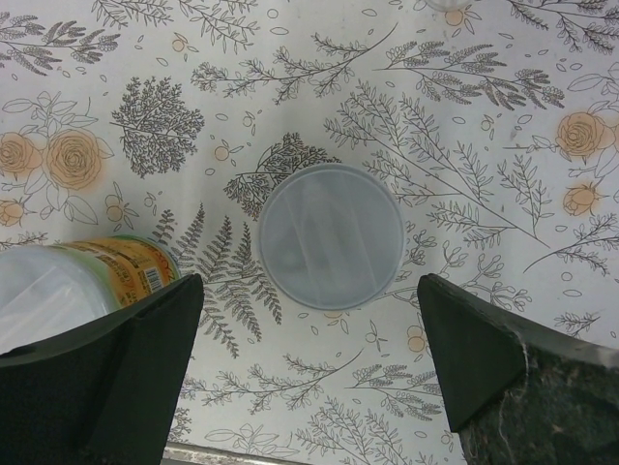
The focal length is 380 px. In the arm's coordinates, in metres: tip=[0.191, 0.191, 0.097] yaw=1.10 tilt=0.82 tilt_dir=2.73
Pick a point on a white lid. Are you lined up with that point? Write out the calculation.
White lid: pixel (332, 223)
Where the gripper would land, going straight down: (315, 275)
Gap right in the image ~ 0.008 m
Gap up in the image ~ 0.023 m
Image right, in the arm's axes = (cos(yaw), sin(yaw)) = (cos(1.10), sin(1.10)) = (0.454, 0.891)
Image up, in the arm's axes = (-sin(yaw), cos(yaw)) = (-0.891, 0.454)
Move = gap right * image right + gap up * image up = 0.008 * (0.454, 0.891) + 0.023 * (-0.891, 0.454) = (-0.017, 0.018) m
New position = tip + move = (0.191, 0.191) + (-0.017, 0.018) = (0.174, 0.209) m
Length of the move = sqrt((-0.017)**2 + 0.018**2) = 0.025 m
Lined up (within 0.02 m)? 0.025 >= 0.02, so no
